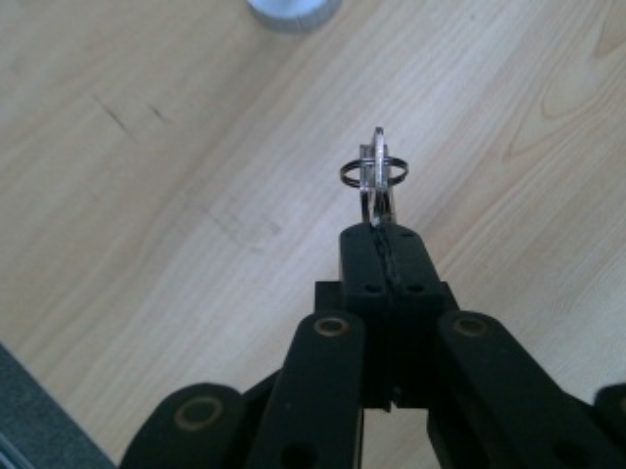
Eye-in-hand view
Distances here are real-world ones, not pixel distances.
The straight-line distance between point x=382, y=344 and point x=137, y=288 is 20.7 cm.
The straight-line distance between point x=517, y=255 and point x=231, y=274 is 15.6 cm.
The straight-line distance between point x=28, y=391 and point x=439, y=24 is 109.5 cm.
